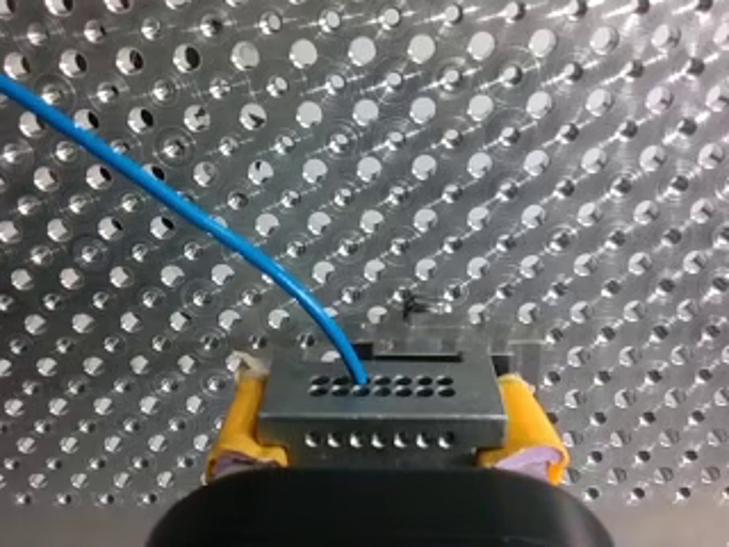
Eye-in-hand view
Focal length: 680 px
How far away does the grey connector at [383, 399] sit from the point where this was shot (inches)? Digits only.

4.6

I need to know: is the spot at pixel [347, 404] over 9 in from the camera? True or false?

false

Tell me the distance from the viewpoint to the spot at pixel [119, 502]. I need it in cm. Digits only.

31.8

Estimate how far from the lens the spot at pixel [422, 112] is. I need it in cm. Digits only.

24.1

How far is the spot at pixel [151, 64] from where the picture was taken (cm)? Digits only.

24.0

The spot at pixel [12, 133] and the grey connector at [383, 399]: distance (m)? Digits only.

0.202

